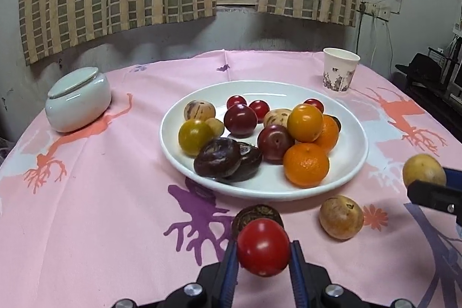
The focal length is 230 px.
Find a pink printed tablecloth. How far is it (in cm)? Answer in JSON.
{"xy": [112, 212], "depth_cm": 19.5}
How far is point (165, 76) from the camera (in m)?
0.41
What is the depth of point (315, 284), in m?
0.08
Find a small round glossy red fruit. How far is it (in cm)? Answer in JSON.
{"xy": [263, 248], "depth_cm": 10.7}
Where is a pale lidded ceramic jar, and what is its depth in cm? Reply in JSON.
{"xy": [77, 99], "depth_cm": 26.7}
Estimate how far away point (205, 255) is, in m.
0.18
